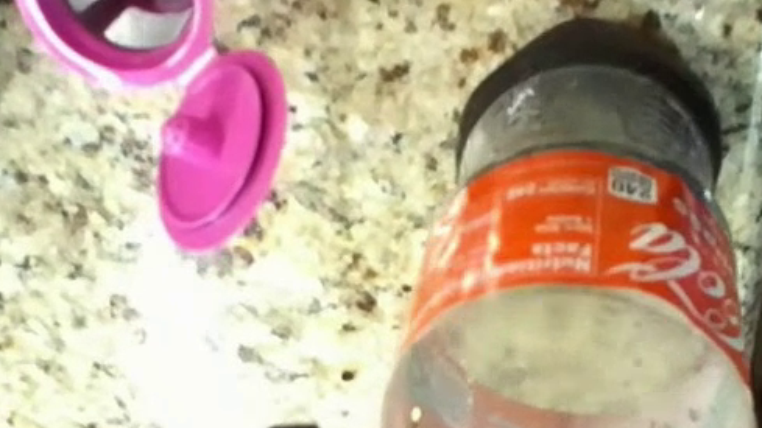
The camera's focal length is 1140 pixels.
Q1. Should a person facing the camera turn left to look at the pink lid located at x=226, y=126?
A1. No.

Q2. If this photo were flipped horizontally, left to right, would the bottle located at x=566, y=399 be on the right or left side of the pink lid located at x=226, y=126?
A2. Left.

